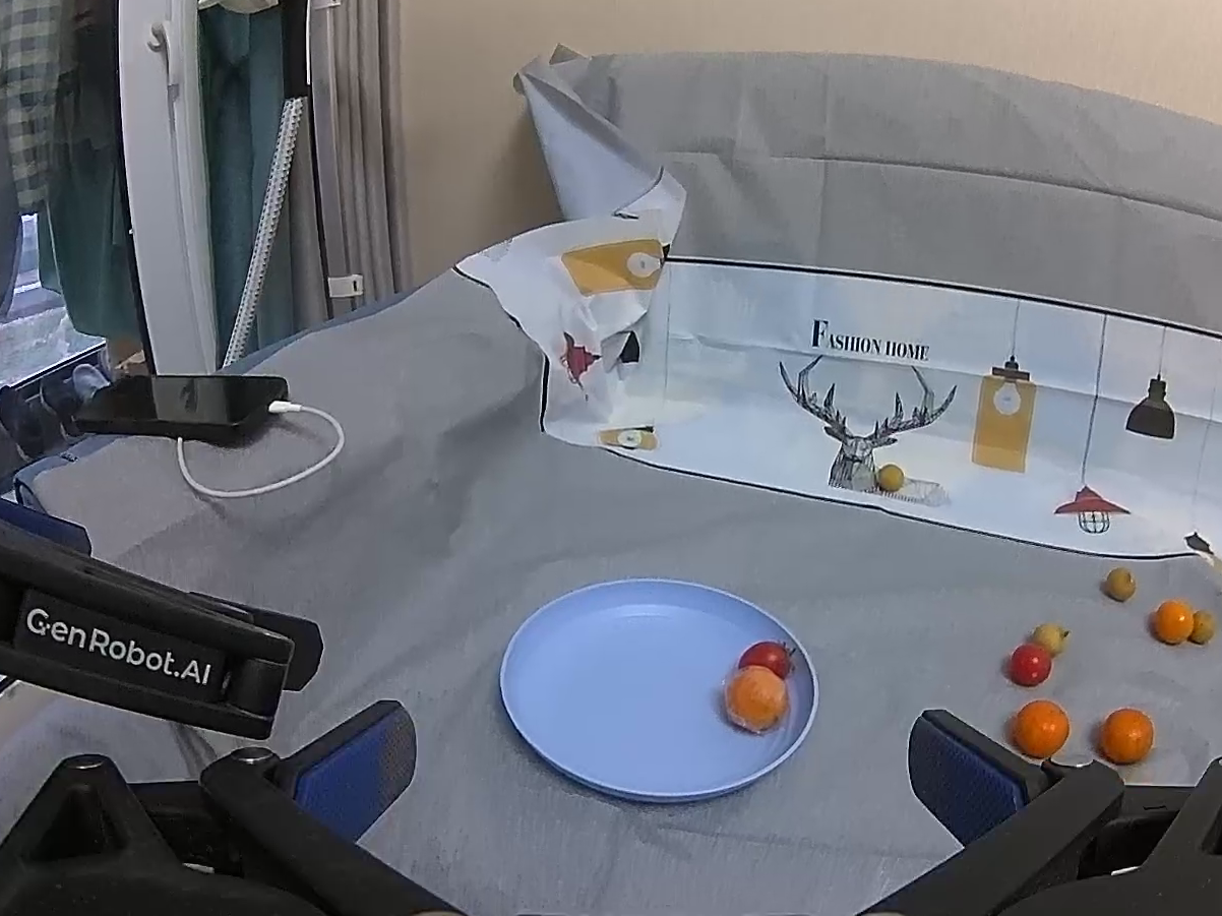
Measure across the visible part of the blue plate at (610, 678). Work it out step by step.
Actual span ~ 19.3 cm
Edges: (501, 691), (815, 691)
Apparent span = 815 - 501 = 314 px
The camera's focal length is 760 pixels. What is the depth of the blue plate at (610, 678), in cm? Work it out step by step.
Distance = focal length * actual span / apparent span = 760 * 19.3 / 314 = 46.7 cm
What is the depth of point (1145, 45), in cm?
62.4
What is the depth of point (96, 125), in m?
1.122
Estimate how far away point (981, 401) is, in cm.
74.1
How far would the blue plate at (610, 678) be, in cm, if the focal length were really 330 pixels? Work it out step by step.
Distance = focal length * actual span / apparent span = 330 * 19.3 / 314 = 20.3 cm
